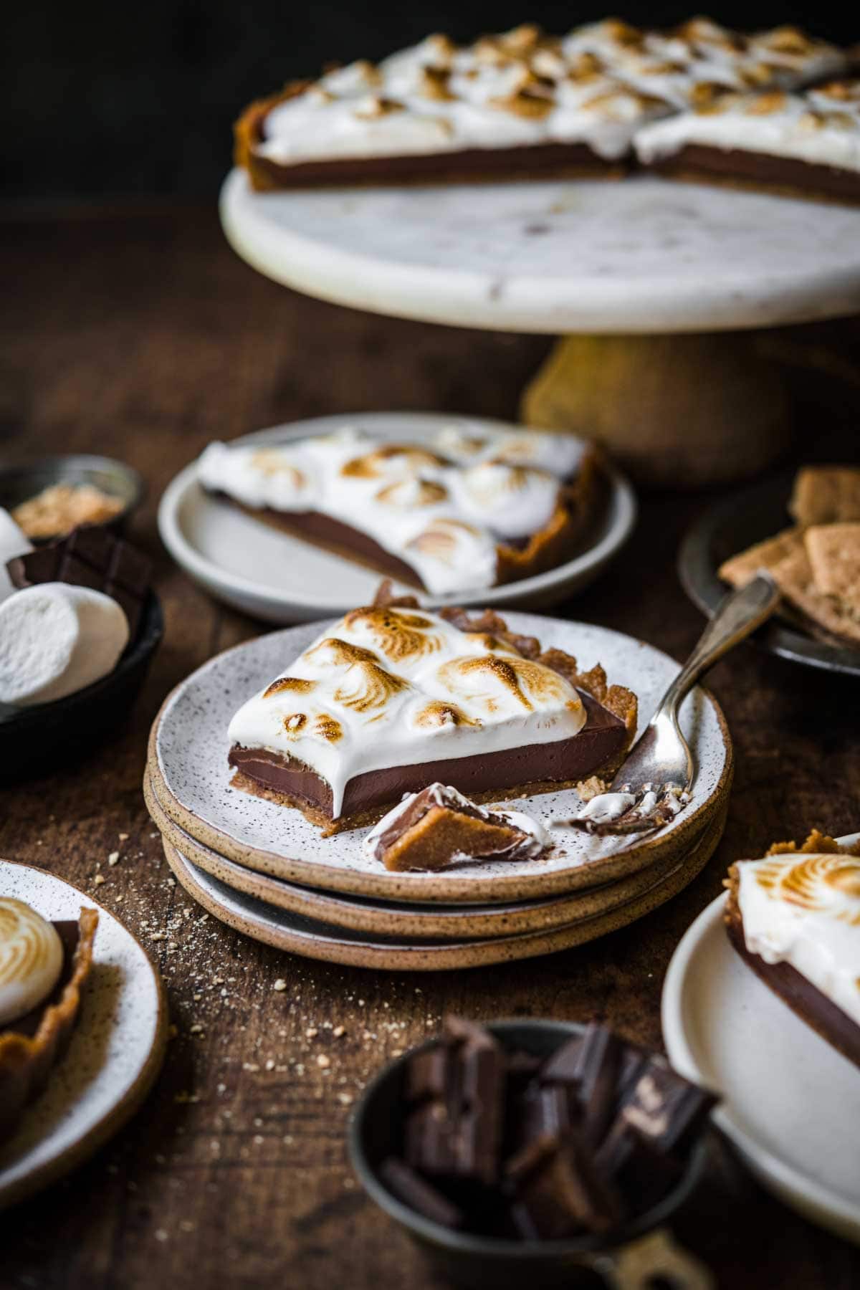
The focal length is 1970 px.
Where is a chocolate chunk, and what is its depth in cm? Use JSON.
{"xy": [458, 1106], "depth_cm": 44.2}
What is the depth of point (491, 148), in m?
0.810
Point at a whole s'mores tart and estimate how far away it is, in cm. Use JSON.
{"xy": [509, 101], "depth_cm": 80.7}
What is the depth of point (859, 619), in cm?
63.3
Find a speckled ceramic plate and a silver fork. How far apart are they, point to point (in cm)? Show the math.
Speckled ceramic plate: pixel (340, 854), depth ≈ 53.2 cm
Silver fork: pixel (664, 735), depth ≈ 56.9 cm
Gap across the image ≈ 9.7 cm
Depth gap = 56.9 − 53.2 = 3.7 cm
Straight-line distance = √(gap across the image² + depth gap²) = √(9.7² + 3.7²) = 10.4 cm
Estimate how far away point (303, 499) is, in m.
0.731
